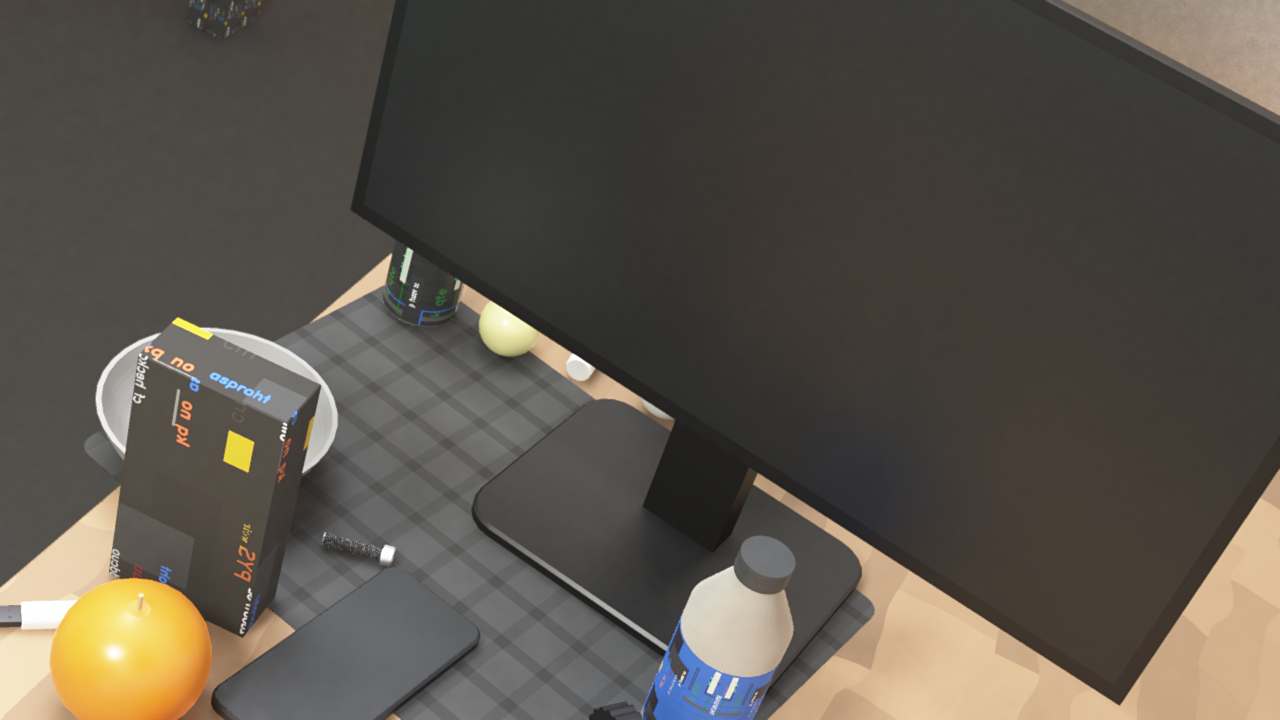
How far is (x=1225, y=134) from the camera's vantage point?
86.9 centimetres

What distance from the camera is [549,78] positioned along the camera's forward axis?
1067mm

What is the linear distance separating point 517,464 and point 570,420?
0.205 feet

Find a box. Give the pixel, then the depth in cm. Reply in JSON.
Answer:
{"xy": [211, 473], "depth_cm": 96.9}

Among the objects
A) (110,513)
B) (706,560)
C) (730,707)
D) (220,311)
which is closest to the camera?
(730,707)

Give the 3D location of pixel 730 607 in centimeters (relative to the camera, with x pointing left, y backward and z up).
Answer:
(-4.8, -97.4, -13.0)

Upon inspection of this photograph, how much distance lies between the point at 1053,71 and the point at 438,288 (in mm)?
498

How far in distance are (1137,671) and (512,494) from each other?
0.392 m

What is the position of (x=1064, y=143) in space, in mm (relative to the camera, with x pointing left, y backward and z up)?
(-210, -914, 107)

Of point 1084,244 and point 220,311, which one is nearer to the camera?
point 1084,244

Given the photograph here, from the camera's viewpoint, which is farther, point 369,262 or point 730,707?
point 369,262

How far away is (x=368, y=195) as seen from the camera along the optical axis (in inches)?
46.63

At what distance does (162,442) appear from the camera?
0.969 metres

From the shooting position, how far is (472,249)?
1.156 metres

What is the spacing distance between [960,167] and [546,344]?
43.1cm

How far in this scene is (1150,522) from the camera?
981mm

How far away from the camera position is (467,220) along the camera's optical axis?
1148 mm

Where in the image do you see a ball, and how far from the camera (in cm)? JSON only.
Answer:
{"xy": [505, 332], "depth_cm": 125.3}

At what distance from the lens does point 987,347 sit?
988 mm
